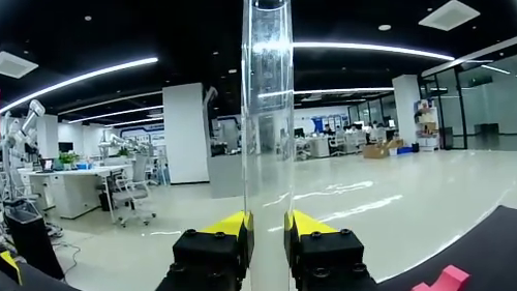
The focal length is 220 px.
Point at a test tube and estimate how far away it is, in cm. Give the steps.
Location: (266, 11)
Edge pixels: (243, 172), (292, 171)
Size in pixels = √((292 − 243)² + (172 − 171)²) = 49 px
Physical size ≈ 2.2 cm
Distance from the camera = focal length × physical size ÷ size in pixels = 220 × 2.2 ÷ 49 = 9.9 cm
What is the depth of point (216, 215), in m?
2.724
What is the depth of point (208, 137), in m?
4.986
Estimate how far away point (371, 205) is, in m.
2.525
